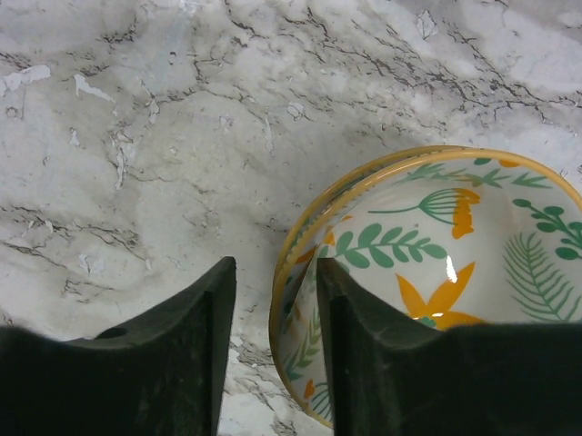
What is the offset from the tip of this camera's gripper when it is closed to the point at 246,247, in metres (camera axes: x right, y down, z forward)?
(-0.018, -0.003, 0.043)

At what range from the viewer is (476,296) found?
168 mm

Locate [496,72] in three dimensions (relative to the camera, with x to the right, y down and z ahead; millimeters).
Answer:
(95, -68, 164)

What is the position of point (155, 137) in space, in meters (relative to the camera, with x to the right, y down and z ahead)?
(-0.067, -0.040, 0.174)

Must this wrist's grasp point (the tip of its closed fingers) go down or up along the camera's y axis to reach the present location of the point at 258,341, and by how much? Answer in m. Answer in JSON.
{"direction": "down", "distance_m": 0.054}

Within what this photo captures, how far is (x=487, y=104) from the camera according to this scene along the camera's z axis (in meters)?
0.169

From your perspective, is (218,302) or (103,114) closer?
(218,302)

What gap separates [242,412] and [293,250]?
16.5cm

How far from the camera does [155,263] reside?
195mm

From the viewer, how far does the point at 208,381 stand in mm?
94

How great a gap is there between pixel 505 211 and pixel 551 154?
65mm

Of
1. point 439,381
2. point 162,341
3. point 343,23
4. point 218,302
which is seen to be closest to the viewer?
point 439,381

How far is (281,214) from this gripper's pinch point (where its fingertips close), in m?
0.042

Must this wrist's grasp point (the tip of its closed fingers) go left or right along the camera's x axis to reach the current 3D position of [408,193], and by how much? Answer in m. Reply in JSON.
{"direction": "right", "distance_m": 0.056}

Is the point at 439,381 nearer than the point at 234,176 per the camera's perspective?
Yes

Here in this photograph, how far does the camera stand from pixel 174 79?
0.165 metres

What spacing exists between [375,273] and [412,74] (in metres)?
0.095

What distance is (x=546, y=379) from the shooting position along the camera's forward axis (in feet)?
0.104

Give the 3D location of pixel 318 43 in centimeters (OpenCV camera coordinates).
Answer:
(1.2, -8.0, 16.1)

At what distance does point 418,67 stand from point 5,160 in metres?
0.206

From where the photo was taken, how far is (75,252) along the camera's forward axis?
0.193 meters

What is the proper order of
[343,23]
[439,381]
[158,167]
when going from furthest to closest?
[158,167]
[343,23]
[439,381]

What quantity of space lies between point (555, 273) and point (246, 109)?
14.8cm

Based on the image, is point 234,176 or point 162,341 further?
point 234,176

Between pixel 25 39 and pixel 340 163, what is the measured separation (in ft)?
0.510

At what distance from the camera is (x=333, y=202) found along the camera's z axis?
0.108 m

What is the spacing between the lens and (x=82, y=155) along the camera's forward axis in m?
0.177
